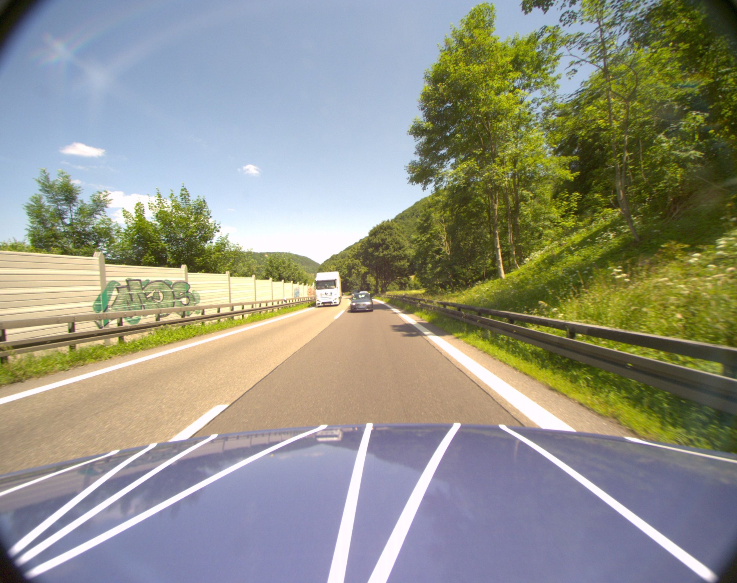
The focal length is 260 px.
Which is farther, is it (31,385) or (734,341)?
(31,385)

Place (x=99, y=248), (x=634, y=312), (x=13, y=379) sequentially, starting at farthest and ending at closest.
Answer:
1. (x=99, y=248)
2. (x=13, y=379)
3. (x=634, y=312)

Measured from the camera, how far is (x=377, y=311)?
19.3 metres

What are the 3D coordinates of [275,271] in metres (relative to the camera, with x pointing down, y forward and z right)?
(-3.30, 36.69, -13.46)

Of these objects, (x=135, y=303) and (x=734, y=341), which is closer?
(x=734, y=341)

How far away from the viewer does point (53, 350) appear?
20.0 ft

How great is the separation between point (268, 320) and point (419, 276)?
29007 mm

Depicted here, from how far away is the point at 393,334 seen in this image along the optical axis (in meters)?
9.59

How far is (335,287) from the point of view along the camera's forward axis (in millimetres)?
28983

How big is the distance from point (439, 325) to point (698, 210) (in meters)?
8.58

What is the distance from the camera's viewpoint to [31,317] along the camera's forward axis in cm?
689

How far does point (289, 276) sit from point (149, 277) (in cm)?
2838

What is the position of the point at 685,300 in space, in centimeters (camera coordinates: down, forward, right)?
(9, 393, 479)

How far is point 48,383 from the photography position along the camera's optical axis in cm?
543

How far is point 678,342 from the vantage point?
3.90 m

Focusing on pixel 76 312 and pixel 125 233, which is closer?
pixel 76 312

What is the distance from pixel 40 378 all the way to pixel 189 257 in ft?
37.4

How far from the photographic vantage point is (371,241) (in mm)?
51263

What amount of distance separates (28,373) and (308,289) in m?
39.5

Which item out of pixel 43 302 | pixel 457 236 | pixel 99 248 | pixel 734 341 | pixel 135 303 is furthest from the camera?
pixel 457 236

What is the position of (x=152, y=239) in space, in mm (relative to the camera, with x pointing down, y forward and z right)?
(-2979, 14084, -11838)

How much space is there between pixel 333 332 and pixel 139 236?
13600mm

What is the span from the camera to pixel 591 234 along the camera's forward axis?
1582 centimetres
